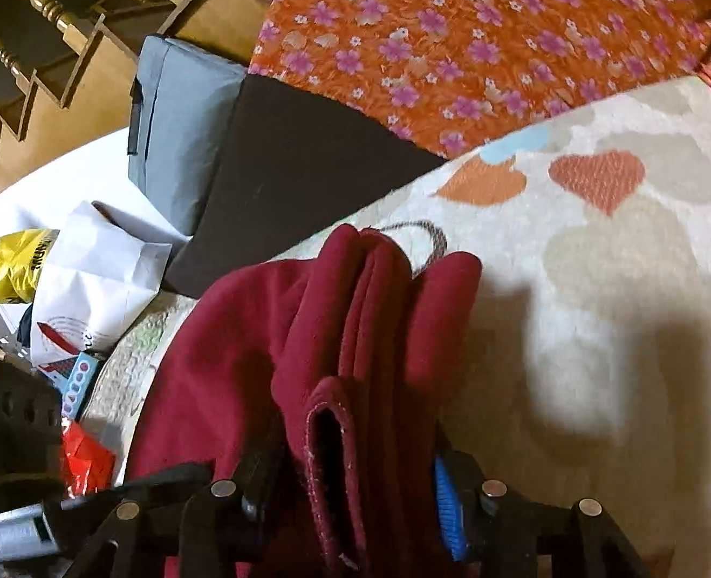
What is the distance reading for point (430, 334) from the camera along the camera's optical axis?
0.119 m

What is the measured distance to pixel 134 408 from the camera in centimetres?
52.7

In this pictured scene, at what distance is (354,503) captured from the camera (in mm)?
77

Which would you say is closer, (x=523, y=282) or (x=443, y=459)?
(x=443, y=459)

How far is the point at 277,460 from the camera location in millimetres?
89

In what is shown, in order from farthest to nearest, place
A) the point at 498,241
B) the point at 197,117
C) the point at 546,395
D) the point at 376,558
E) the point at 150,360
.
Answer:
1. the point at 150,360
2. the point at 197,117
3. the point at 498,241
4. the point at 546,395
5. the point at 376,558

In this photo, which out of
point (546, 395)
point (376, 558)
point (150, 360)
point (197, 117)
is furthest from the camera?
point (150, 360)

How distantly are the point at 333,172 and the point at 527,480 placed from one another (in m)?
0.414

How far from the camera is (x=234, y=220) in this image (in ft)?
1.762

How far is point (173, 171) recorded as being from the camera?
0.497 m

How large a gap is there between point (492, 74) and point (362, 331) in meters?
0.364

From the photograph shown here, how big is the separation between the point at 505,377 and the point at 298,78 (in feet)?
1.278

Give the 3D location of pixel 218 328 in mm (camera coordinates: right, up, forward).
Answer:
(-83, -22, 187)

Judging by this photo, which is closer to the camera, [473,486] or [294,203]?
[473,486]

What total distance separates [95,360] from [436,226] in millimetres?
808

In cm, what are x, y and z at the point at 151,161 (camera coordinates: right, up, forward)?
(-37.9, 25.9, 51.5)

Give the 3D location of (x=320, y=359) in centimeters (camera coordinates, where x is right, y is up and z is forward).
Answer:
(-1.1, -2.3, 10.7)

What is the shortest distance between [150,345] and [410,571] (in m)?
0.792

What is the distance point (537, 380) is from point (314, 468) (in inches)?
5.59

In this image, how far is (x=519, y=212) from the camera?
252mm

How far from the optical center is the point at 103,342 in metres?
0.646

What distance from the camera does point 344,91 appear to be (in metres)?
0.355

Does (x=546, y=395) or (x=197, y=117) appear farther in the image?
(x=197, y=117)
